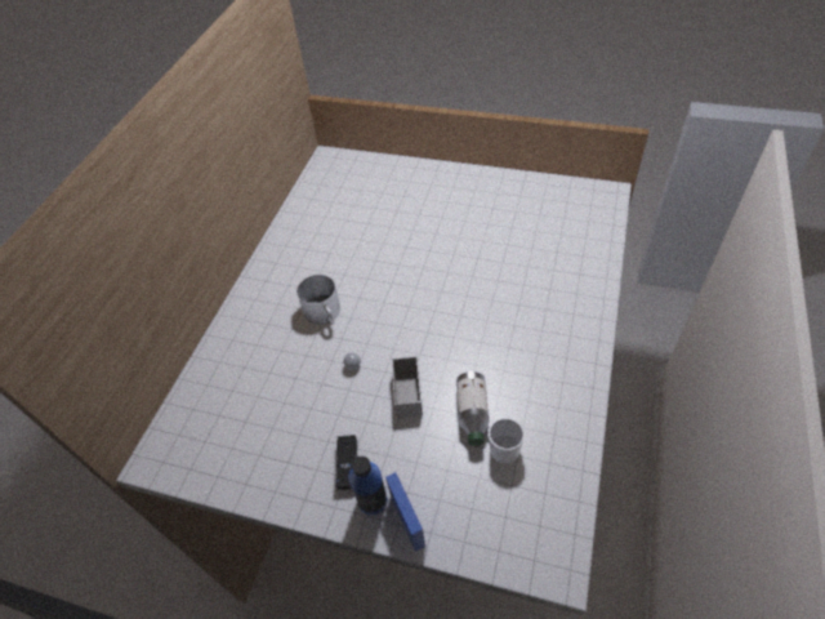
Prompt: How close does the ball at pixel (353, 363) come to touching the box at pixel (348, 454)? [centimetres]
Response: 15.2 cm

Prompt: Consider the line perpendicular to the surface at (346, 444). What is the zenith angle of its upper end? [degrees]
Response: 0 deg

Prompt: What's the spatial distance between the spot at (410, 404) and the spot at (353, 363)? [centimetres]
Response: 15.9 cm

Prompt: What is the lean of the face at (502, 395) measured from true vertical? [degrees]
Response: 90 deg

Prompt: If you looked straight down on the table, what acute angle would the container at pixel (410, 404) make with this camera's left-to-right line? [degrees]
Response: 86 deg

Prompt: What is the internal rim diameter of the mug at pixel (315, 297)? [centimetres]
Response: 8.3 cm

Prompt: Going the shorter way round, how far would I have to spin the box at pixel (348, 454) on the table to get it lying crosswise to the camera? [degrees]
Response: 87 deg

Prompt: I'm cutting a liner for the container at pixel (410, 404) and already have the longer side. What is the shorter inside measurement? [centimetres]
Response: 4.7 cm

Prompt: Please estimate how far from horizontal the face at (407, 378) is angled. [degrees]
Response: 1 deg

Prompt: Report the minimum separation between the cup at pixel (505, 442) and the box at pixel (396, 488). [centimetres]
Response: 17.4 cm

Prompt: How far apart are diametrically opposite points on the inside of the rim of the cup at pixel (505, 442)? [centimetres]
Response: 5.9 cm

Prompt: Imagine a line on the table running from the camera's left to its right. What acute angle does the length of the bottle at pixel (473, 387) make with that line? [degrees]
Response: 89 deg

